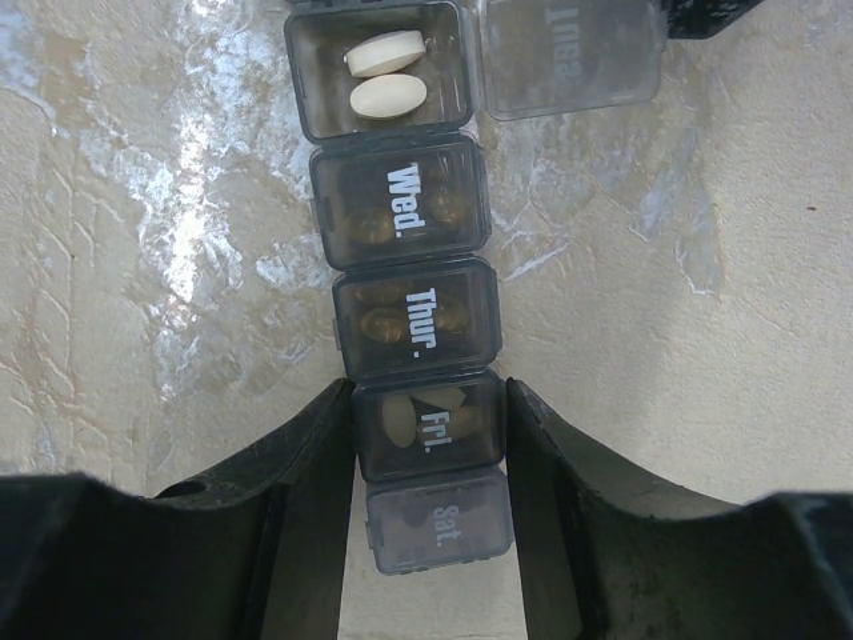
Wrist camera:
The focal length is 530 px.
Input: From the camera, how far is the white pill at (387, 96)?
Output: 11.4 cm
